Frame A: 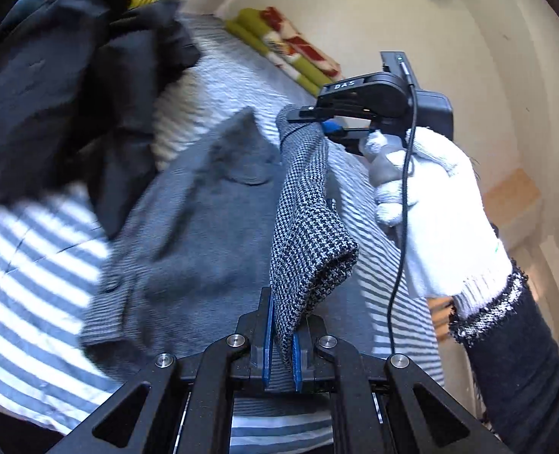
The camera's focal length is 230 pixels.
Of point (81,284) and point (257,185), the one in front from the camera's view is point (81,284).
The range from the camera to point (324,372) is 6.4 cm.
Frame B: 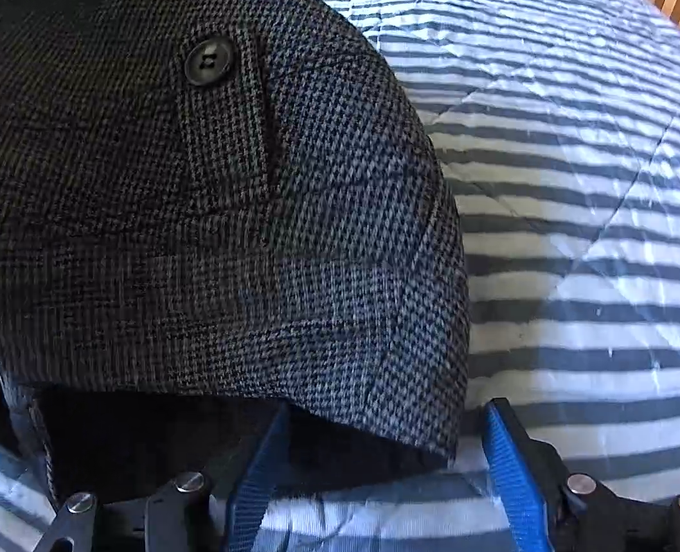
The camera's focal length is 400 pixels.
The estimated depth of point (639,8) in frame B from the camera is 28.7 cm.
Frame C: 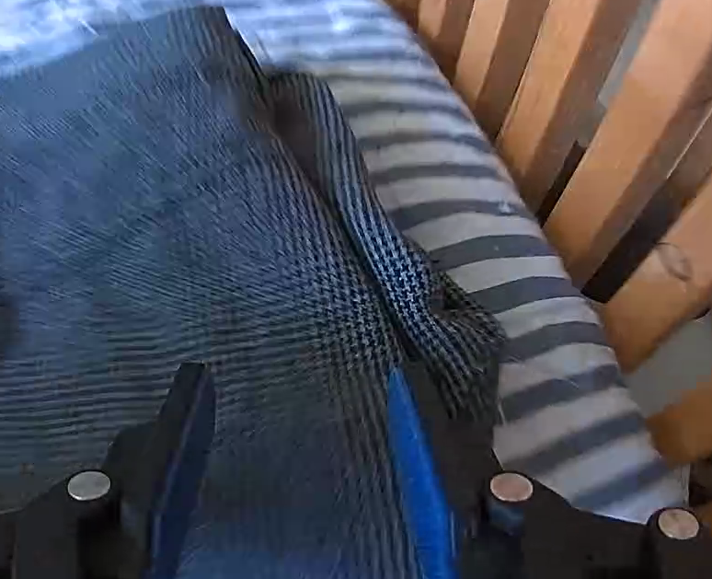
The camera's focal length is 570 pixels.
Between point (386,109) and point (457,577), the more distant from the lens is point (386,109).
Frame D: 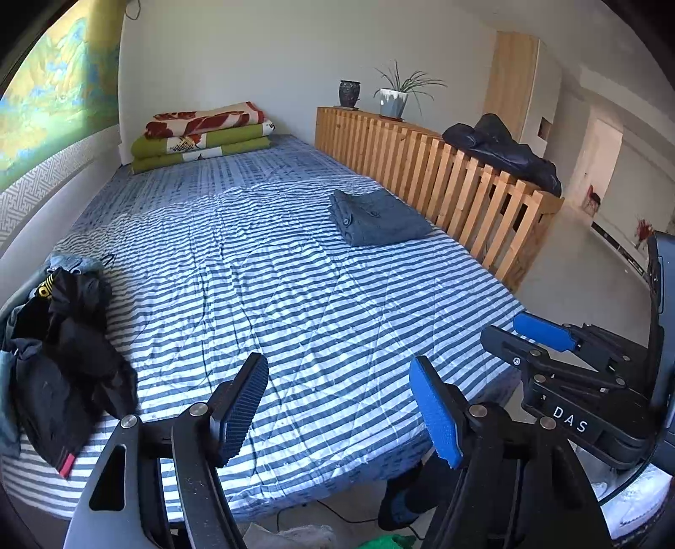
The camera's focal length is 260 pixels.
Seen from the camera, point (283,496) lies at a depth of 32.7 cm.
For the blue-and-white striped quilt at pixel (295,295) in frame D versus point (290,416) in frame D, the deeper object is the blue-and-white striped quilt at pixel (295,295) in frame D.
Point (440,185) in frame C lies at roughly 23.1 cm from the camera.
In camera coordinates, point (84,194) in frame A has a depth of 15.4 cm.
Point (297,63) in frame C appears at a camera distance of 26.3 cm.
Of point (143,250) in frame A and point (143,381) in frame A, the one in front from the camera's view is point (143,381) in frame A.
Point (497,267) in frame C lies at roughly 21.4 cm from the camera.
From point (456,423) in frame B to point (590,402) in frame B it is 5.2 cm.
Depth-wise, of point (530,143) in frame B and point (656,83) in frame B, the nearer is point (530,143) in frame B.
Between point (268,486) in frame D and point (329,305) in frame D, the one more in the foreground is point (268,486) in frame D.
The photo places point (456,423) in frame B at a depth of 10.5 cm.
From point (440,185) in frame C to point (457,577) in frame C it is 18.4 cm.
